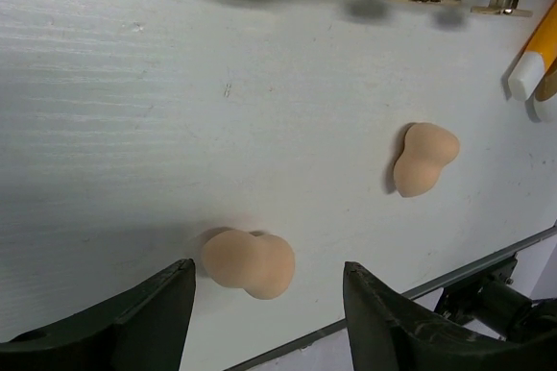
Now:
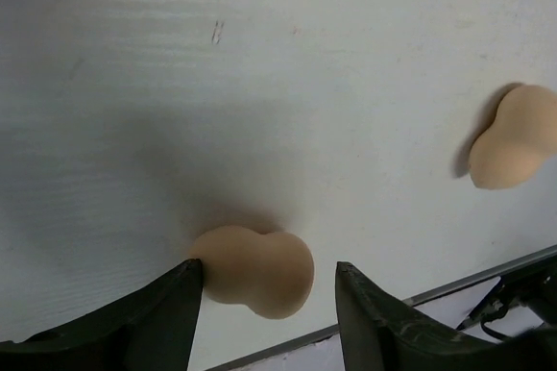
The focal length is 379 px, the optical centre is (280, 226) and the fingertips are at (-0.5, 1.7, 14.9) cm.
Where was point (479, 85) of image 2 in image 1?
[389, 124]
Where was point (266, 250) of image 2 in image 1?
[259, 246]
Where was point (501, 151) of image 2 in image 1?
[412, 166]
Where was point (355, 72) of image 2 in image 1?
[308, 116]
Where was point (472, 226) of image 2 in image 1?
[409, 236]
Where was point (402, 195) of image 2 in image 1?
[351, 207]
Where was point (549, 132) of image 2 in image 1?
[439, 148]
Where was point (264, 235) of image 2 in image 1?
[256, 236]
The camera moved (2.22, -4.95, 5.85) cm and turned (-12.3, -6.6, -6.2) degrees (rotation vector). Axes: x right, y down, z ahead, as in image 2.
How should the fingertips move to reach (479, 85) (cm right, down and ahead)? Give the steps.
Match in image 1: (389, 124)
Lens distortion: small
With the camera's turn undone = (389, 124) rotated by (12.3, 6.6, 6.2) degrees = (467, 40)
Shift in y = 40 − 85 = -45 px
Pixels from centre = 40 − 226 = -186 px
Depth = (focal length × move down − pixels from centre × move ahead) / shift = (379 × (-4.95) − (-186) × 5.85) / (-45) = (-1876.05 − (-1088.1)) / (-45) = -787.95 / (-45) = 17.5 cm
Right of the camera ≈ 9.3 cm
Down from the camera ≈ -6.7 cm
Offset = (right, down, depth) − fingertips = (9.3, -6.7, 17.5) − (-0.5, 1.7, 14.9) = (9.8, -8.4, 2.6) cm
Between the fingers? no
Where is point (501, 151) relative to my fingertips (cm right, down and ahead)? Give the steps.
Match in image 1: (412, 166)
Lens distortion: small
With the camera's turn undone = (412, 166) rotated by (12.3, 6.6, 6.2) degrees = (484, 92)
Shift in y = 92 − 151 = -59 px
Pixels from centre = 92 − 226 = -134 px
Depth = (focal length × move down − pixels from centre × move ahead) / shift = (379 × (-4.95) − (-134) × 5.85) / (-59) = (-1876.05 − (-783.9)) / (-59) = -1092.15 / (-59) = 18.5 cm
Right of the camera ≈ 10.9 cm
Down from the camera ≈ -3.7 cm
Offset = (right, down, depth) − fingertips = (10.9, -3.7, 18.5) − (-0.5, 1.7, 14.9) = (11.4, -5.4, 3.6) cm
Between the fingers? no
